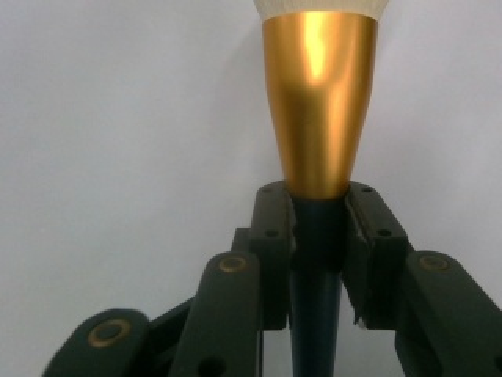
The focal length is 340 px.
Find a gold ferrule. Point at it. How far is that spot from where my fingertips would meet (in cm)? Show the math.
Where the fingertips would meet: at (311, 211), depth ~ 11.4 cm
Gold ferrule: at (320, 43), depth ~ 7.2 cm
Ahead = object depth - fingertip depth = 7.2 - 11.4 = -4.2 cm
Right of the fingertips ~ -0.2 cm
Down from the fingertips ~ -3.8 cm
Distance = sqrt(ahead**2 + right**2 + down**2) = sqrt((-4.2)**2 + (-0.2)**2 + (-3.8)**2) = 5.7 cm
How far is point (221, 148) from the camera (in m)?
0.138
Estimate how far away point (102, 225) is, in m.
0.129
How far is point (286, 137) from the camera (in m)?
0.080
